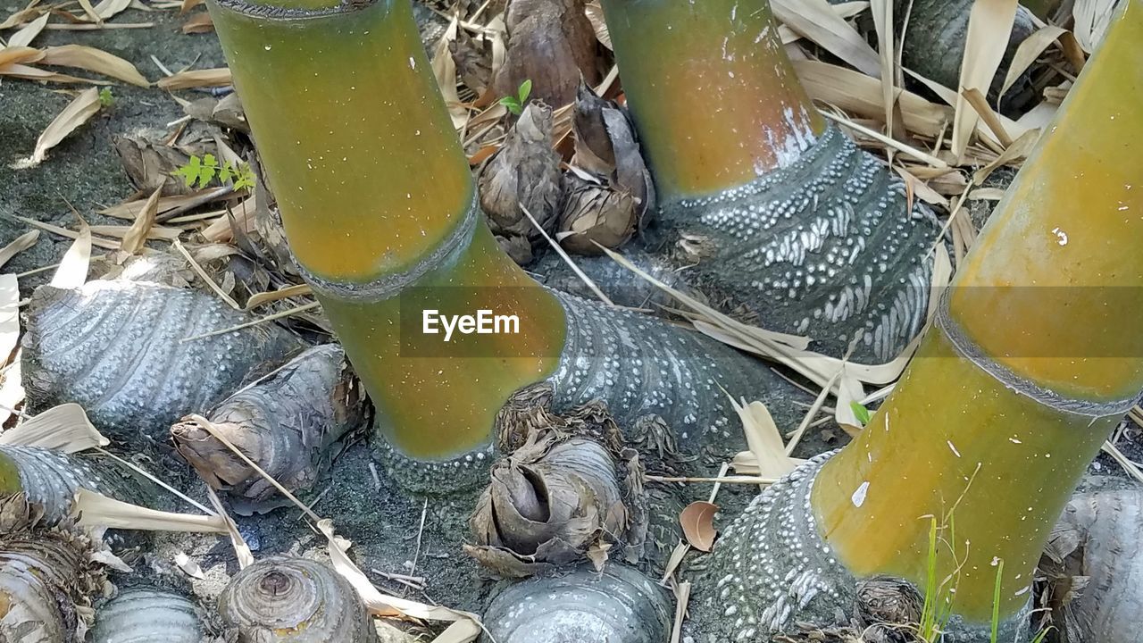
the dry leaf at x=869, y=96 range from camera: 85.9 centimetres.
pixel x=332, y=386-the small green seedling at x=212, y=171 closer to camera: Pixel x=332, y=386.
direct distance the small green seedling at x=212, y=171–the dry leaf at x=869, y=96: 36.4 centimetres.
pixel x=667, y=465 depth estimate: 69.4 centimetres.
